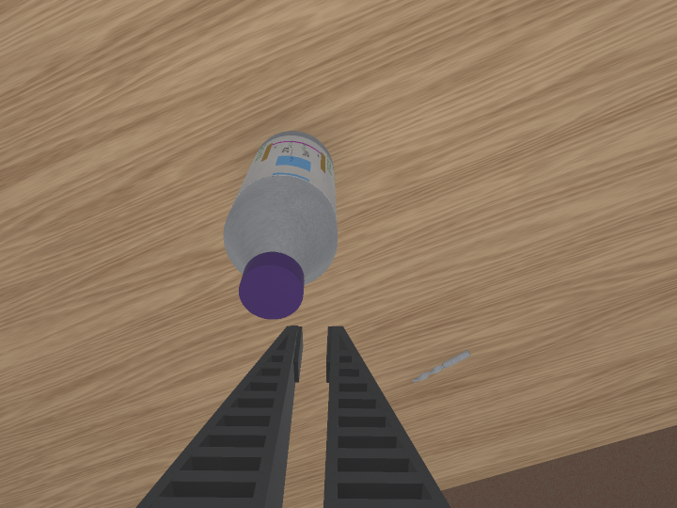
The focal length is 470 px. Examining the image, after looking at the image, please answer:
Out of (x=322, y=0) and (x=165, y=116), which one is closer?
(x=322, y=0)

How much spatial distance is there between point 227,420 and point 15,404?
0.49 meters

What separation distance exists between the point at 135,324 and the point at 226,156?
0.628 ft

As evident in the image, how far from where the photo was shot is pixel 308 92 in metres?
0.35

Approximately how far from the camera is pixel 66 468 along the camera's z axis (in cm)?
53.6

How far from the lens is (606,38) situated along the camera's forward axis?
0.34m

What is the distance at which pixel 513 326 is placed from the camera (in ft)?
1.50

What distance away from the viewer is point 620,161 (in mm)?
383

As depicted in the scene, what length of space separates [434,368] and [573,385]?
0.503ft

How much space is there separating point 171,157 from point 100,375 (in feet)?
0.82

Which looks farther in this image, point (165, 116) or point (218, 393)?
point (218, 393)

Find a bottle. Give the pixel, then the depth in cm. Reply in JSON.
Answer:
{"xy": [283, 224], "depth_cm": 23.8}

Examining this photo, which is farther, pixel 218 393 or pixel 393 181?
pixel 218 393

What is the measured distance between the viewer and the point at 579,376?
491mm

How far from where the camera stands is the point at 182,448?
20.69 inches

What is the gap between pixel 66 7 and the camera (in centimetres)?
32.1

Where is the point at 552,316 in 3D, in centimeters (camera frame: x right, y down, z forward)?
(20.7, 6.1, 45.4)

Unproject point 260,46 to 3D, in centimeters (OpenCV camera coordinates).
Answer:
(-5.6, -14.8, 33.6)
